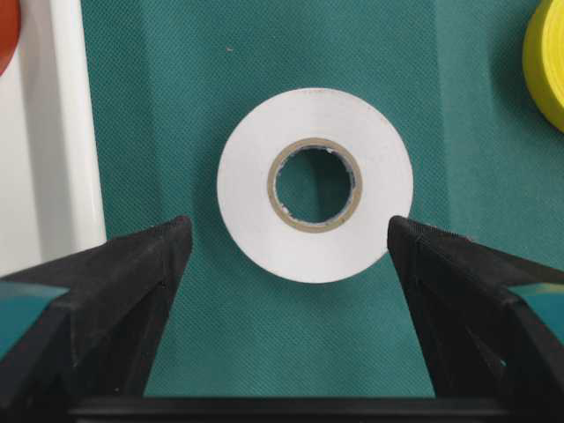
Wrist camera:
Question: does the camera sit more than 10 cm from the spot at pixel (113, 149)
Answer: yes

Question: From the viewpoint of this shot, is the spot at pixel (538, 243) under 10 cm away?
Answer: no

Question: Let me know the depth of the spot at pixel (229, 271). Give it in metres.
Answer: That's 0.237 m.

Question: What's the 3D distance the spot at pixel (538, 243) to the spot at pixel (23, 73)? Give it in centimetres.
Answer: Just about 22.8 cm.

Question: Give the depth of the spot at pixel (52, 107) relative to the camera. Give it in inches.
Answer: The depth is 9.2 in.

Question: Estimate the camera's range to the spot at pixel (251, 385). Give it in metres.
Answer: The depth is 0.237 m.

